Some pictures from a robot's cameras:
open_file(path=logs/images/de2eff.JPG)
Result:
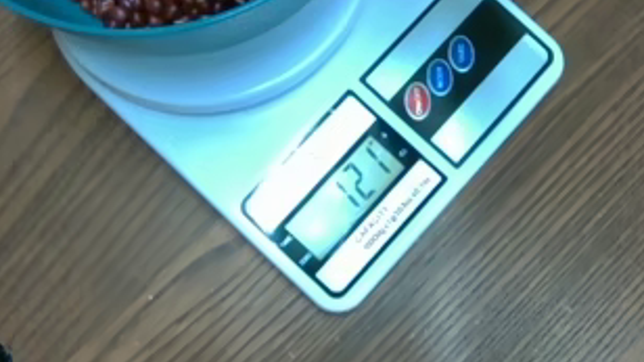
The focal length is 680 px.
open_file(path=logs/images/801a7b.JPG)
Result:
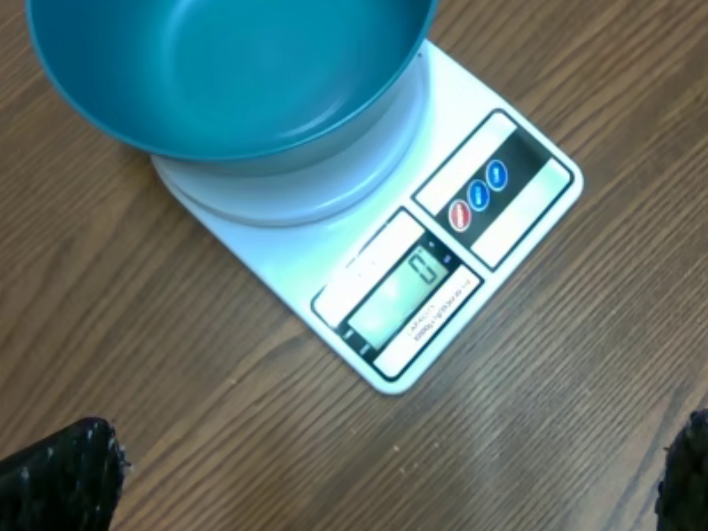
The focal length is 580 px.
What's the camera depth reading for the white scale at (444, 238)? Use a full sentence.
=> The picture puts the white scale at (444, 238) at a depth of 281 mm.
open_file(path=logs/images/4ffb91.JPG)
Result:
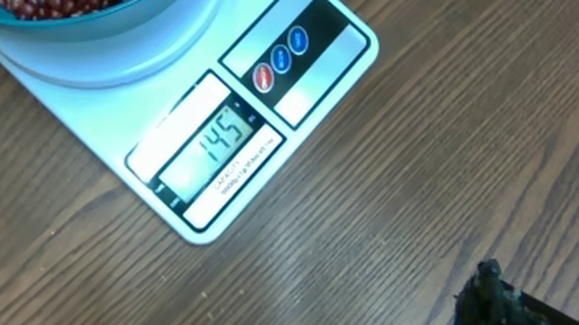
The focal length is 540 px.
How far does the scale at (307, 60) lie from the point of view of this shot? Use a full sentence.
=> From the lens, the scale at (307, 60) is about 290 mm away.
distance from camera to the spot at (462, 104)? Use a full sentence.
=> The estimated depth of the spot at (462, 104) from the camera is 316 mm.
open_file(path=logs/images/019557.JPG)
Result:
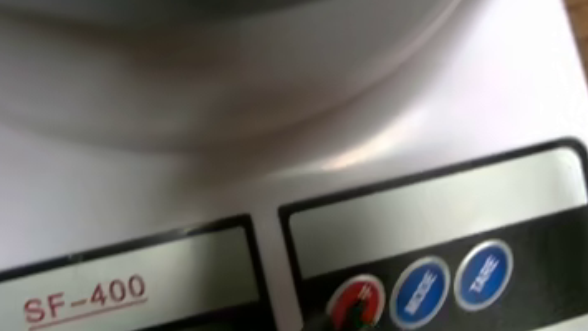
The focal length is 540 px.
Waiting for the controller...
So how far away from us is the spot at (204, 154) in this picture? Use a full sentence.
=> The range from the camera to the spot at (204, 154) is 108 mm.
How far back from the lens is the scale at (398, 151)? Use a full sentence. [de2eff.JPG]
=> The z-distance from the camera to the scale at (398, 151) is 281 mm.
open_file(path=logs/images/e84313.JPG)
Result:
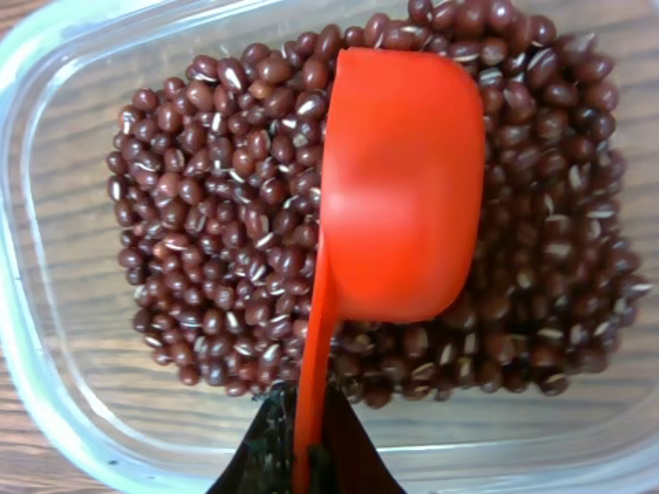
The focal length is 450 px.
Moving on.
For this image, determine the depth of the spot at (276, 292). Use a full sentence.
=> The estimated depth of the spot at (276, 292) from the camera is 120 mm.
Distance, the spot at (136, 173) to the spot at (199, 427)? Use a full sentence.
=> In the real scene, the spot at (136, 173) and the spot at (199, 427) are separated by 113 mm, point to point.
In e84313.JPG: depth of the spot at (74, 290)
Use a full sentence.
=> From the lens, the spot at (74, 290) is about 183 mm away.
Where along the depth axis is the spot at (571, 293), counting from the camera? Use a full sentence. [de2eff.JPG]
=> The spot at (571, 293) lies at roughly 283 mm from the camera.
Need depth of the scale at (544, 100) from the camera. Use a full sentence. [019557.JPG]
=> From the lens, the scale at (544, 100) is about 112 mm away.
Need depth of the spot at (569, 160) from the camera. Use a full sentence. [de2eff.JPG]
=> The distance from the camera to the spot at (569, 160) is 293 mm.
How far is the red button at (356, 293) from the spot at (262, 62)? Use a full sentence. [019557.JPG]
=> The direct distance between the red button at (356, 293) and the spot at (262, 62) works out to 50 mm.
